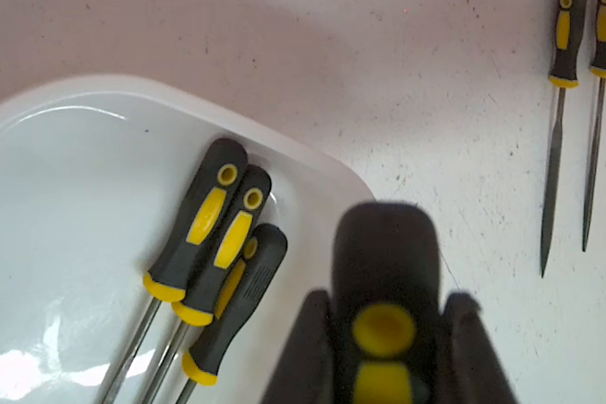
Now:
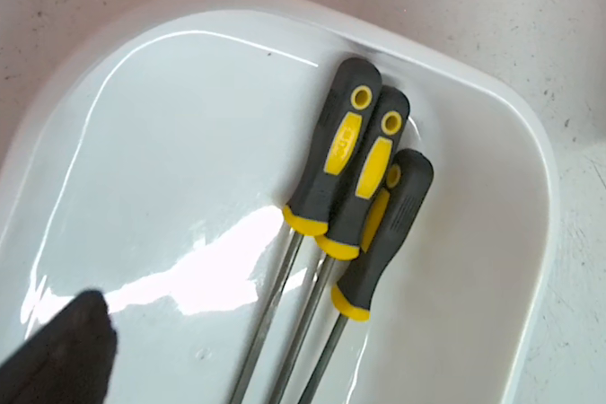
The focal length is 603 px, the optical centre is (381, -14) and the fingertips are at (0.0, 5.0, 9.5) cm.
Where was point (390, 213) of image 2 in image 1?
[244, 282]
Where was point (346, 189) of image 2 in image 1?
[205, 259]
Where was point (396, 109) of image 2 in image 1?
[258, 187]
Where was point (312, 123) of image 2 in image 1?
[180, 196]
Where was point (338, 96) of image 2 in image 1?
[207, 172]
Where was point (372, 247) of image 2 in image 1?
[225, 314]
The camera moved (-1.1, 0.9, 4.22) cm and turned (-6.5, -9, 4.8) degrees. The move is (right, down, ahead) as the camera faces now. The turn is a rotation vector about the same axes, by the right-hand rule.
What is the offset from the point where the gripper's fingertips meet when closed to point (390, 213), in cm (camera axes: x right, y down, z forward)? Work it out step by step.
Same point in image 1: (244, 282)
Lens distortion: small, but non-square pixels can throw off triangulation
Depth by eye ≈ 22.5 cm
Right of the camera ≈ 0.3 cm
Down from the camera ≈ 7.9 cm
From the fingertips = (right, down, depth) - fingertips = (0.3, 7.9, 22.5) - (0.0, 5.0, 9.5) = (0.3, 2.9, 13.0) cm
Would closing now pinch that exact spot? no
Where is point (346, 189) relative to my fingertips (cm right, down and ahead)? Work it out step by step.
Same point in image 1: (205, 259)
Lens distortion: small, but non-square pixels can throw off triangulation
Depth by eye ≈ 22.3 cm
Right of the camera ≈ -1.3 cm
Down from the camera ≈ 7.0 cm
From the fingertips = (right, down, depth) - fingertips = (-1.3, 7.0, 22.3) - (0.0, 5.0, 9.5) = (-1.3, 2.0, 12.8) cm
Would closing now pinch that exact spot? no
